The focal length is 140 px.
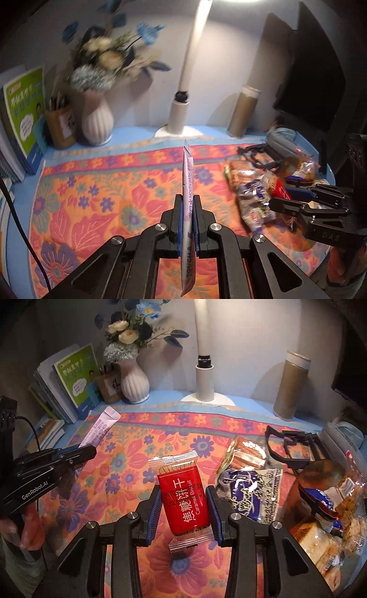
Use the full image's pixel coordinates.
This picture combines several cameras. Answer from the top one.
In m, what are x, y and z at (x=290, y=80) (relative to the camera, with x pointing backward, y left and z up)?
(-0.333, -0.378, 0.296)

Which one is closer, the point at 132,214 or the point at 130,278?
the point at 130,278

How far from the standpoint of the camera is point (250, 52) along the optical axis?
34.1 centimetres

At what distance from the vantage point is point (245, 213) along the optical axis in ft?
0.82

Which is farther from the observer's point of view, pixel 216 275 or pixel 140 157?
pixel 140 157

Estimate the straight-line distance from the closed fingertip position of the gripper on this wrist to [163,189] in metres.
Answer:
0.16

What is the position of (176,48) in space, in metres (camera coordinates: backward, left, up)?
(-0.296, 0.022, 0.317)

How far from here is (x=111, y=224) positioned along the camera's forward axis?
203 mm

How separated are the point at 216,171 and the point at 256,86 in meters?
0.40

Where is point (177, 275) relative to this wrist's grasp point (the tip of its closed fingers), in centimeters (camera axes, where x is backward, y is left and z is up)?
(-3.5, 1.0, -13.5)

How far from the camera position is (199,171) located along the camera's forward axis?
331 mm

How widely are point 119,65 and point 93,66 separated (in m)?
0.06

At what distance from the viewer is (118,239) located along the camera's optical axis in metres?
0.06

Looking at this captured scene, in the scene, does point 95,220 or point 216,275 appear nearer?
point 216,275

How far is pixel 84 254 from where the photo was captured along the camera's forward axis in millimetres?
147

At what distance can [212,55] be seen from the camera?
1.103 feet

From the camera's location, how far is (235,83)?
424mm

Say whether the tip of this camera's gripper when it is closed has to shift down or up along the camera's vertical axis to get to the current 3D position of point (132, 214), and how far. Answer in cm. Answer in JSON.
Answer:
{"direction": "down", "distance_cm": 5.7}

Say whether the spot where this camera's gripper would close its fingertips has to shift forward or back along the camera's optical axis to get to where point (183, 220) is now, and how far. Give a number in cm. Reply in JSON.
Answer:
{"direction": "back", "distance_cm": 3.7}

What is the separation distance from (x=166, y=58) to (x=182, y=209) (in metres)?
0.39

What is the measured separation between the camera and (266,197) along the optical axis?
0.24 metres

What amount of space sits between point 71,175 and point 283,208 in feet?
1.27

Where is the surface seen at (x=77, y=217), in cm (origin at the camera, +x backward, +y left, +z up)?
(-18.8, 19.4, -9.8)

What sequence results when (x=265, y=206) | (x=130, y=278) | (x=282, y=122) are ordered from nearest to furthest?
(x=130, y=278) → (x=265, y=206) → (x=282, y=122)

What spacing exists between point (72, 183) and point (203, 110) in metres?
0.46

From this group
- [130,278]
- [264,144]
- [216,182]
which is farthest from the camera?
[264,144]

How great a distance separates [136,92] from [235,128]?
1.179 ft
